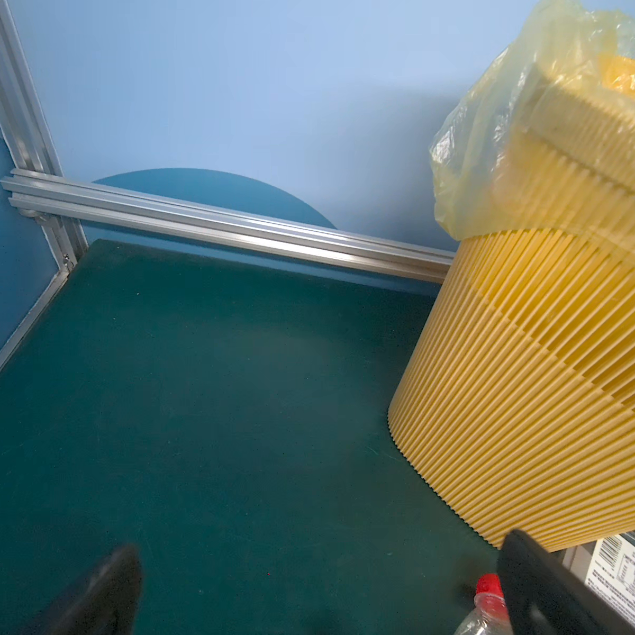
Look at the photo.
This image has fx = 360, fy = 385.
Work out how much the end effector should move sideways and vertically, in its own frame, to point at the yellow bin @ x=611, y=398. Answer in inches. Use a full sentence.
The sideways and vertical offset from the gripper's axis to the yellow bin @ x=611, y=398 is 6.5 in right and 0.9 in down.
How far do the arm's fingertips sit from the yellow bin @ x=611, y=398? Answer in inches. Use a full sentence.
The Euclidean distance from the gripper fingertips to the yellow bin @ x=611, y=398 is 7.7 in.
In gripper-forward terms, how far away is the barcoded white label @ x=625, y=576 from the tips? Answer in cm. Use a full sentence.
For the fingertips to be even with the barcoded white label @ x=625, y=576, the arm must advance 12.1 cm.
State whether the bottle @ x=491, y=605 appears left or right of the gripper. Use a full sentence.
Relative to the gripper, the bottle @ x=491, y=605 is on the right.
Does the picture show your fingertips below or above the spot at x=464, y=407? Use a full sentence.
In the picture, the fingertips are below the spot at x=464, y=407.
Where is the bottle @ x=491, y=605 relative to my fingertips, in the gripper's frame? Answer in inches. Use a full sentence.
In the end effector's frame, the offset from the fingertips to the bottle @ x=491, y=605 is 5.5 in right, 7.8 in down and 3.9 in forward.
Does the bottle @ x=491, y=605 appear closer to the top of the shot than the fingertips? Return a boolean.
False.
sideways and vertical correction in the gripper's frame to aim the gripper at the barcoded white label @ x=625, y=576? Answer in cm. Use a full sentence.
The alignment correction needed for the barcoded white label @ x=625, y=576 in the end effector's frame is 26.3 cm right and 20.3 cm down.
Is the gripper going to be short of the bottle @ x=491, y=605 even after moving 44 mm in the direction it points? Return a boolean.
true
